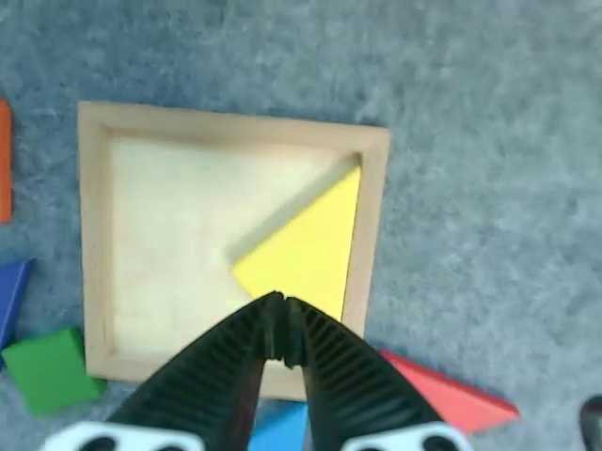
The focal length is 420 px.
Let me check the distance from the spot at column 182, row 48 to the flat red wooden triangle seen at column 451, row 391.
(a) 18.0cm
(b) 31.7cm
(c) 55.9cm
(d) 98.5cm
(a) 18.0cm
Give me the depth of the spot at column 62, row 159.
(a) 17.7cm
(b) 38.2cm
(a) 17.7cm
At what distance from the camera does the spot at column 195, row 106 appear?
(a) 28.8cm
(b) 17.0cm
(b) 17.0cm
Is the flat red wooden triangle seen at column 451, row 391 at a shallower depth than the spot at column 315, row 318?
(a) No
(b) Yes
(a) No
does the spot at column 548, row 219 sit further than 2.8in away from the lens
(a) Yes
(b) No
(a) Yes
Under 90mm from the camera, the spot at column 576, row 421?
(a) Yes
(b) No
(b) No
